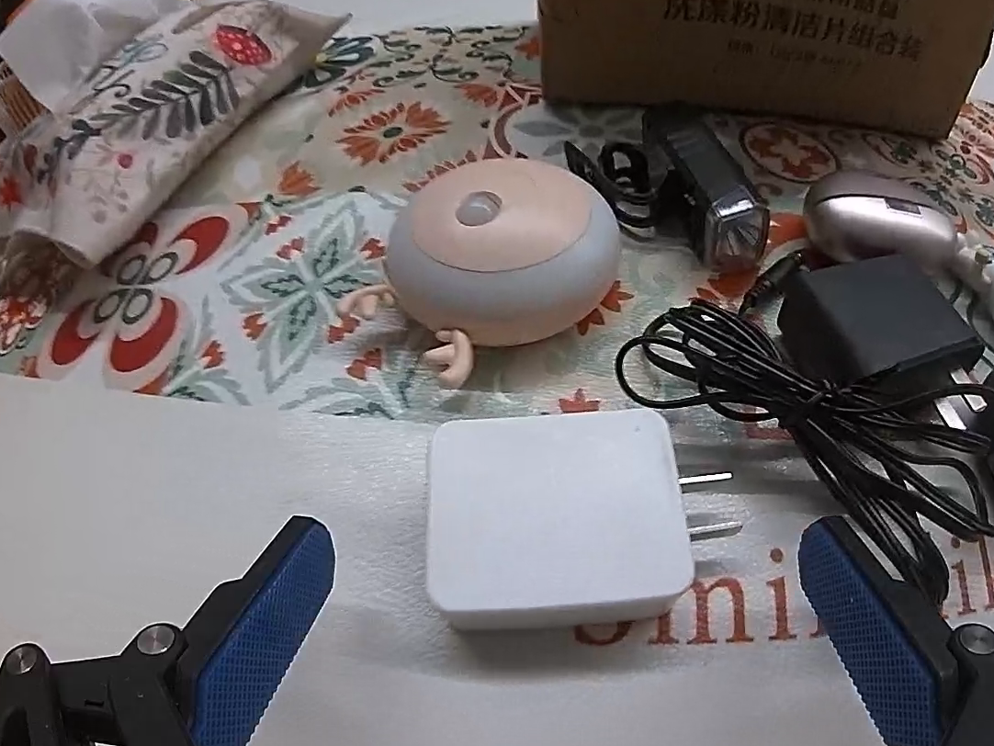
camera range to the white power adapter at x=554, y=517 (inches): 4
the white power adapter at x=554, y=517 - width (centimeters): 5
